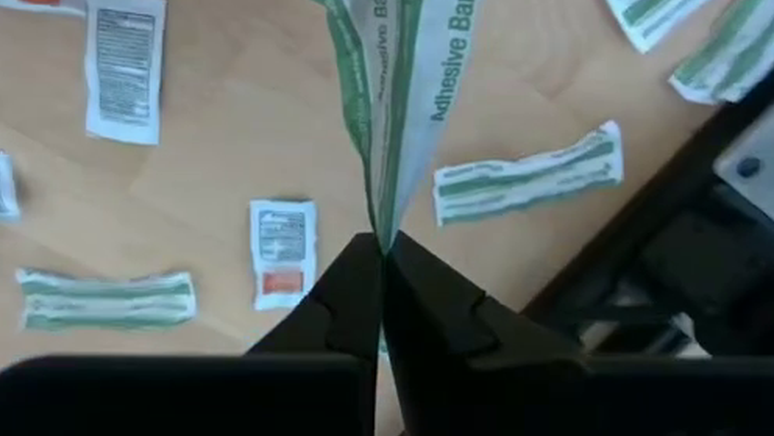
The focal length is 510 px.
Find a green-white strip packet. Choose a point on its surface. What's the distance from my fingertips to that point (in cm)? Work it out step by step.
Where the fingertips would meet: at (376, 249), depth: about 10.9 cm
Green-white strip packet: at (486, 189), depth: about 23.3 cm
Forward = object depth - fingertip depth = 23.3 - 10.9 = 12.4 cm
Right of the fingertips: about 6.3 cm
Down from the fingertips: about -0.6 cm
Total distance = sqrt(forward^2 + right^2 + down^2) = sqrt(12.4^2 + 6.3^2 + (-0.6)^2) = 13.9 cm
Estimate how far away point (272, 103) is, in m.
0.214
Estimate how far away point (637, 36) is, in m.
0.210
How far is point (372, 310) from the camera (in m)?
0.070
